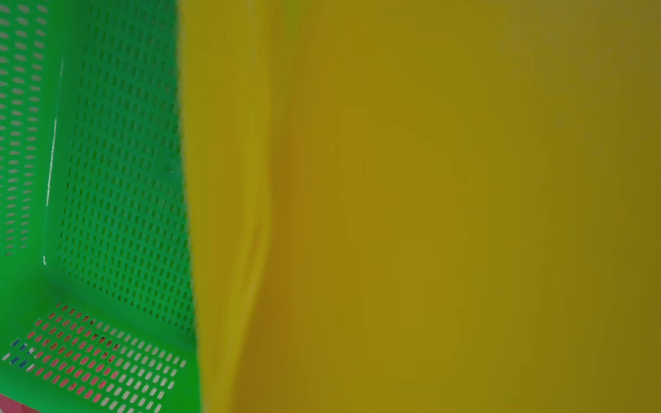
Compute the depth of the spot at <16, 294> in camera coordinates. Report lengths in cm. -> 28.1 cm.
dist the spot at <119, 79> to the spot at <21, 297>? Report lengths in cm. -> 20.0 cm.
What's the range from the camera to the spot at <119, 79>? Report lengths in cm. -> 27.2 cm.
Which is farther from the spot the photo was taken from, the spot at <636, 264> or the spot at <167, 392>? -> The spot at <167, 392>.
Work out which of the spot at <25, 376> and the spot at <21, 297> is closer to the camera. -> The spot at <25, 376>.
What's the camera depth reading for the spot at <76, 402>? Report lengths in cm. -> 24.8 cm.
